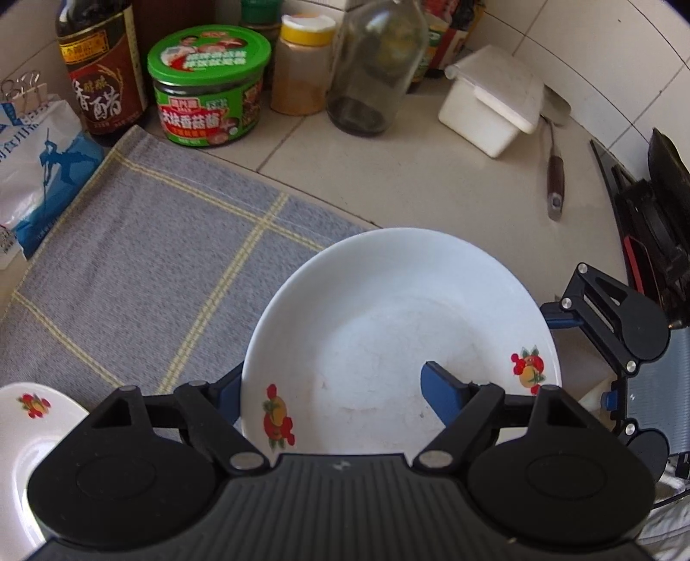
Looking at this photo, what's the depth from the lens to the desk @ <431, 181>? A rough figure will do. approximately 29cm
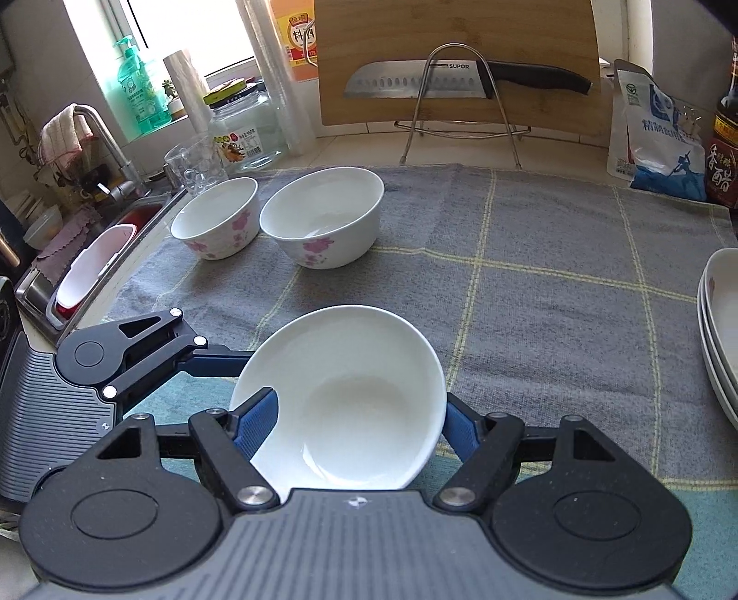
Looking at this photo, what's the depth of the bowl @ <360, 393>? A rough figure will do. approximately 17cm
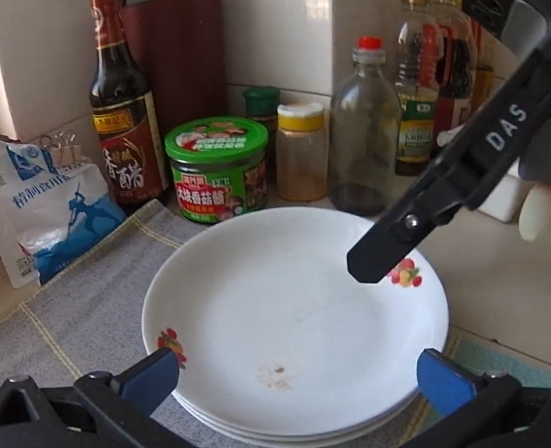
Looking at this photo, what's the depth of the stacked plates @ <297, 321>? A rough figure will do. approximately 24cm
